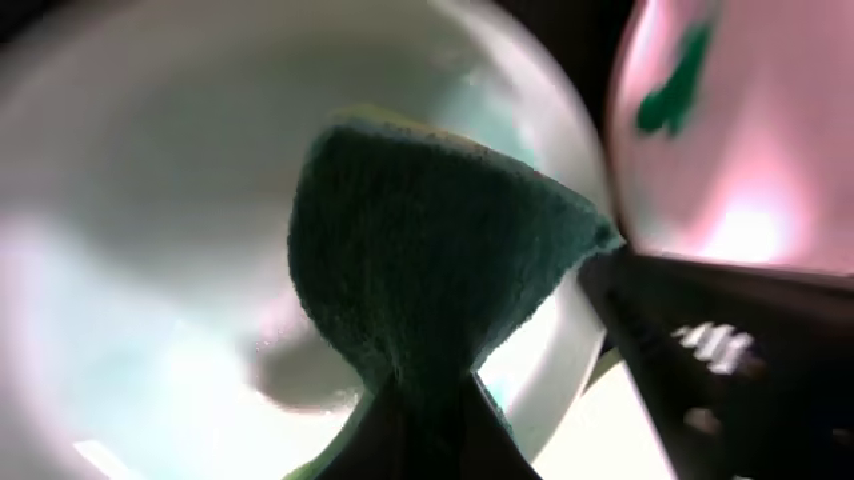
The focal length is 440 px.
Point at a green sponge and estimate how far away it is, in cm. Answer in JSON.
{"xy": [441, 238], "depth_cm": 8.2}
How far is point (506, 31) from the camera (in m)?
0.130
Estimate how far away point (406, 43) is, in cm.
12.7
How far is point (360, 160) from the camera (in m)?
0.086
